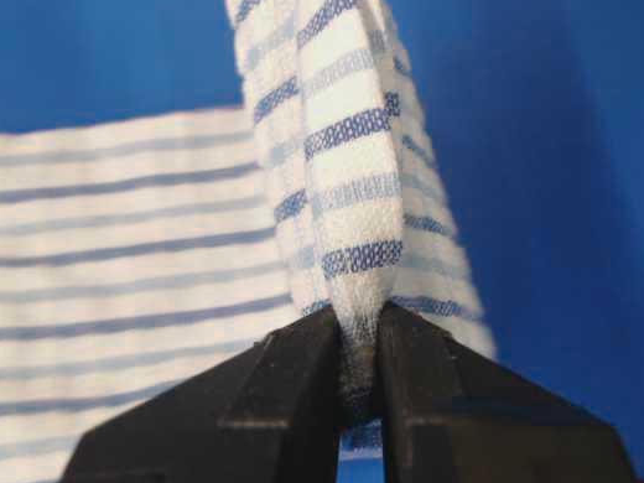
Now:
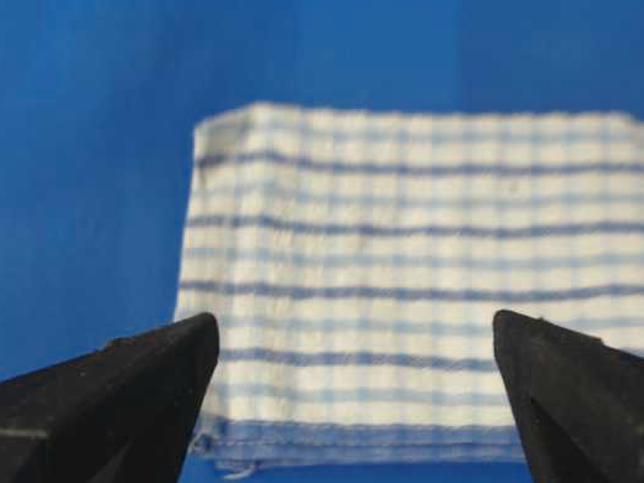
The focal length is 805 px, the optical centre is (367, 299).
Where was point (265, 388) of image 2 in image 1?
out of view
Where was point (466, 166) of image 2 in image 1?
[81, 178]
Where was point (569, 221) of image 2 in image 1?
[200, 223]
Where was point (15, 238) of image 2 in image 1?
out of view
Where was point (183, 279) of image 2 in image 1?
out of view
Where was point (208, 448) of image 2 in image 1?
out of view
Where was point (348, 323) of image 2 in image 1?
out of view
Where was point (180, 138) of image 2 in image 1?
out of view
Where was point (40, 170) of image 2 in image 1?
out of view
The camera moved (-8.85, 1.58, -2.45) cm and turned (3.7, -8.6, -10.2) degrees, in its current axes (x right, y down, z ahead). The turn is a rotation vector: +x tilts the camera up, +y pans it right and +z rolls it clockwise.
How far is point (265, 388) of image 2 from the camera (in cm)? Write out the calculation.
In image 1: out of view, so can't triangulate
Depth: about 28.0 cm
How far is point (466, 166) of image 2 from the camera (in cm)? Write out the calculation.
In image 1: (81, 178)
Lens distortion: small
Corrected for the turn = (81, 178) rotated by (-3.7, 8.6, 10.2) degrees = (232, 198)
Disparity in x = 232 - 466 = -234 px
Pixels from centre = 232 - 367 = -135 px
Depth = (focal length * move right - pixels from centre * move ahead) / disparity = (805 * (-8.85) - (-135) * (-2.45)) / (-234) = (-7124.25 - 330.75) / (-234) = -7455 / (-234) = 31.9 cm
